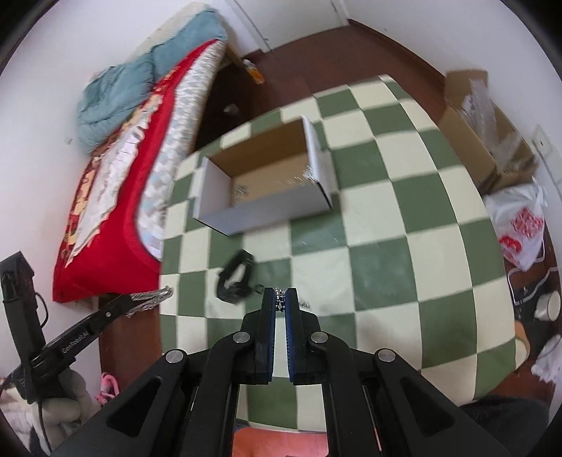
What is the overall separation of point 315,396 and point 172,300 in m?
0.29

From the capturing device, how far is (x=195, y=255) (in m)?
0.36

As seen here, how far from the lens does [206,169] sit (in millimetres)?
321

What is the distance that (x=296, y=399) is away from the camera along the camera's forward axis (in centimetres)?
21.5

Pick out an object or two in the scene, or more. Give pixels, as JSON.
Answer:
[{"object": "finer silver chain", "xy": [280, 302]}]

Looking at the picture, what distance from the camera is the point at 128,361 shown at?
101.4 centimetres

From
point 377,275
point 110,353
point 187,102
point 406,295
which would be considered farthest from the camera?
point 110,353

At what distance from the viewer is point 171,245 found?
1.329ft

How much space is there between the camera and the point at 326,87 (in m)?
1.00

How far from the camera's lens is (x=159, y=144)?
0.57 meters

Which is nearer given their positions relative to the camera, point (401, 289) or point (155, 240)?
point (401, 289)

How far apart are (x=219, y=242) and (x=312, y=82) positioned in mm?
1235

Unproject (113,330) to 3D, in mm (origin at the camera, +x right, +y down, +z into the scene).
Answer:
(-1256, 691, 1174)

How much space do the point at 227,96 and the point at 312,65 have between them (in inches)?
28.01

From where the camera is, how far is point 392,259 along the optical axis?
225 mm

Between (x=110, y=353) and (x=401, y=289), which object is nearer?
(x=401, y=289)

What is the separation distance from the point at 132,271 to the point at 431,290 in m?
0.72

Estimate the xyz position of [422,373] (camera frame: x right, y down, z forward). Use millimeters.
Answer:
(158, 148, 165)
